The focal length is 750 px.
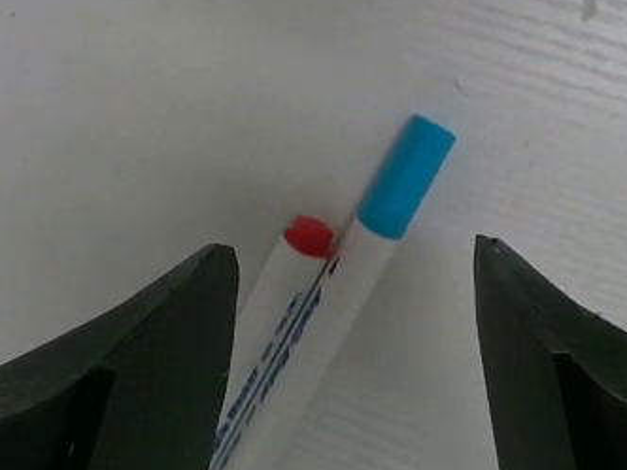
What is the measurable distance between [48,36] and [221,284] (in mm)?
96

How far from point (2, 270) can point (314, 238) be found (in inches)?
3.30

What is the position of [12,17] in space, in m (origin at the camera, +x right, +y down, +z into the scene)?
(-0.077, -0.056, 0.192)

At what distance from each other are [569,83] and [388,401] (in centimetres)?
9.2

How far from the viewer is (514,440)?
0.104 metres

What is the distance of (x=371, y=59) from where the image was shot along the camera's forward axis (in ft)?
0.589

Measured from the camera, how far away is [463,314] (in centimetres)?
18.7

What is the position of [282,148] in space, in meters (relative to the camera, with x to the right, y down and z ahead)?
(-0.008, -0.022, 0.187)

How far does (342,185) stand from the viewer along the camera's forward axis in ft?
0.612

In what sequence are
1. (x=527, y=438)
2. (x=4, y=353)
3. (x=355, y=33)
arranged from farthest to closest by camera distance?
(x=4, y=353)
(x=355, y=33)
(x=527, y=438)

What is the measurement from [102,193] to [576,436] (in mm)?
153

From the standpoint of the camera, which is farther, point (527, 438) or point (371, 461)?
point (371, 461)

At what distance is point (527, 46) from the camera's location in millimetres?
173

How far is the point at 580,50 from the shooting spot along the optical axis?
171 millimetres

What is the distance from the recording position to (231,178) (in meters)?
0.191

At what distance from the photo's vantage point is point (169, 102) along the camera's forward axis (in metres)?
0.190

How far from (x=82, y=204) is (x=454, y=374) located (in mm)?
105

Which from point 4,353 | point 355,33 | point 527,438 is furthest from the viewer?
point 4,353

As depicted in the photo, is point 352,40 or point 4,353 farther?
point 4,353

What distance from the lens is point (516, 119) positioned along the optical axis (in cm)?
17.6

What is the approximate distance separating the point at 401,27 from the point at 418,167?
0.113 ft

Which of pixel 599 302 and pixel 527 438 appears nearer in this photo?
pixel 527 438

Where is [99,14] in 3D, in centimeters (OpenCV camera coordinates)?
(-5.4, -5.6, 18.9)
